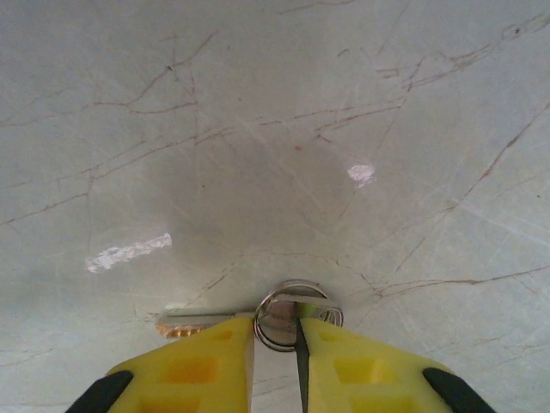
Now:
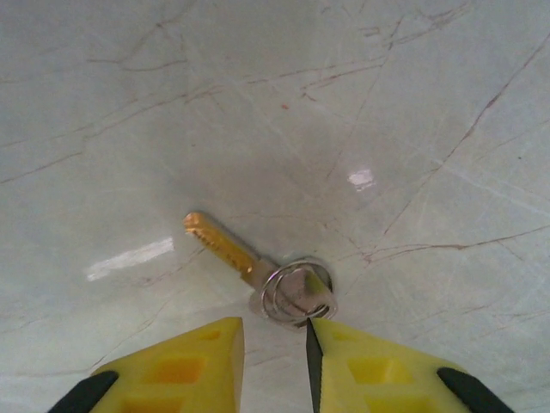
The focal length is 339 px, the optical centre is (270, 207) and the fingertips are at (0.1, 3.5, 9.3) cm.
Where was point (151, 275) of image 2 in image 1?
[159, 310]
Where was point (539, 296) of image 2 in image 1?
out of view
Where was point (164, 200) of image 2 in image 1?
[173, 239]
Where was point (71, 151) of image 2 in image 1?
[78, 191]
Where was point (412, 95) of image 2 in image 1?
[431, 136]
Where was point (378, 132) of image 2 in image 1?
[394, 173]
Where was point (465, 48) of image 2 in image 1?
[486, 89]
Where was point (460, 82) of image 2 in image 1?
[480, 122]
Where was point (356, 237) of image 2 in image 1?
[368, 274]
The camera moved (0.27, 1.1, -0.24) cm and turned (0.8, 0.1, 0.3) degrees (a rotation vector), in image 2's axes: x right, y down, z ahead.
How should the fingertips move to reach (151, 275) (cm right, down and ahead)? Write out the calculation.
Same point in image 1: (159, 310)
Lens distortion: small
Corrected for the turn = (159, 310) rotated by (-0.8, -0.1, -0.3) degrees = (158, 316)
Shift in y = 316 - 275 = 41 px
Pixels from centre = 316 - 207 = 109 px
Depth = (focal length × move down - pixels from centre × move ahead) / shift = (339 × 1.1 - 109 × (-0.24)) / 41 = (372.9 - (-26.16)) / 41 = 399.06 / 41 = 9.7 cm
Right of the camera = (x - centre x) × depth / focal length = (151 - 270) × 9.7 / 339 = -3.4 cm
Down from the camera = (y - centre y) × depth / focal length = (275 - 207) × 9.7 / 339 = 1.9 cm
From the fingertips = (right, down, depth) - fingertips = (-3.4, 1.9, 9.7) - (0.1, 3.5, 9.3) = (-3.5, -1.6, 0.4) cm
Between the fingers? maybe
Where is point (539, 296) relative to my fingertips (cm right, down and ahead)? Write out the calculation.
Same point in image 1: out of view, so can't triangulate
Depth ≈ 11.2 cm
Right of the camera = (x - centre x) × depth / focal length = (539 - 270) × 11.2 / 339 = 8.9 cm
Down from the camera = (y - centre y) × depth / focal length = (296 - 207) × 11.2 / 339 = 2.9 cm
From the fingertips = (right, down, depth) - fingertips = (8.9, 2.9, 11.2) - (0.1, 3.5, 9.3) = (8.8, -0.6, 1.9) cm
Between the fingers? no
